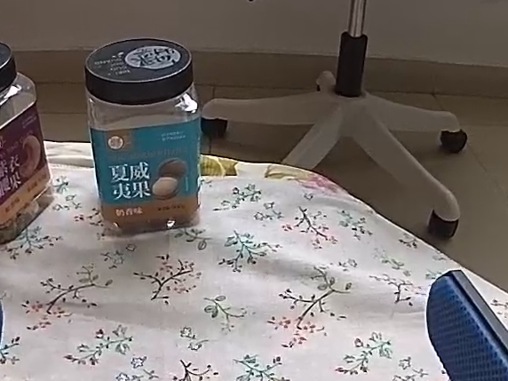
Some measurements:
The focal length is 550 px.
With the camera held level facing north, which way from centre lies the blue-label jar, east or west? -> West
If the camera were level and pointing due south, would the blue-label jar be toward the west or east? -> East
